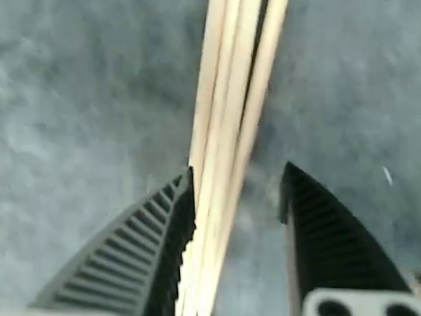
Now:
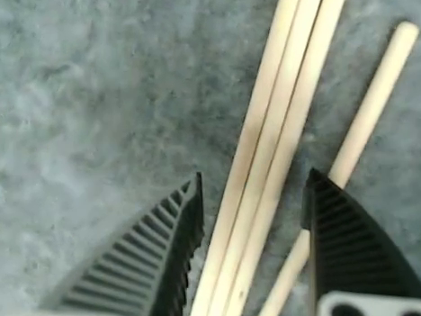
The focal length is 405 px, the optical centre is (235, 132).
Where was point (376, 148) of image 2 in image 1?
[305, 82]
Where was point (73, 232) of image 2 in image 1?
[47, 195]
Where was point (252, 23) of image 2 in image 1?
out of view
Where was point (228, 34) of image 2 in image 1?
out of view
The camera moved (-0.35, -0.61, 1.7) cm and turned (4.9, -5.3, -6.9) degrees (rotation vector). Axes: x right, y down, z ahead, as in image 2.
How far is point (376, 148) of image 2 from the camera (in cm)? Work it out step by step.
In image 1: (305, 82)
Lens distortion: small
Without the rotation = (305, 82) rotated by (-4.9, 5.3, 6.9) degrees = (347, 127)
Parallax in x = 347 − 376 = -29 px
Pixels from centre = 347 − 235 = 112 px
Depth = (focal length × move right − pixels from centre × move ahead) ÷ parallax = (405 × (-0.35) − 112 × 1.7) ÷ (-29) = (-141.75 − 190.4) ÷ (-29) = -332.15 ÷ (-29) = 11.5 cm
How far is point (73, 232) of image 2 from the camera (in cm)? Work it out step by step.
In image 1: (47, 195)
Lens distortion: small
Without the rotation = (47, 195) rotated by (-4.9, 5.3, 6.9) degrees = (80, 207)
Parallax in y = 207 − 232 = -25 px
Pixels from centre = 207 − 132 = 75 px
Depth = (focal length × move down − pixels from centre × move ahead) ÷ parallax = (405 × (-0.61) − 75 × 1.7) ÷ (-25) = (-247.05 − 127.5) ÷ (-25) = -374.55 ÷ (-25) = 15.0 cm
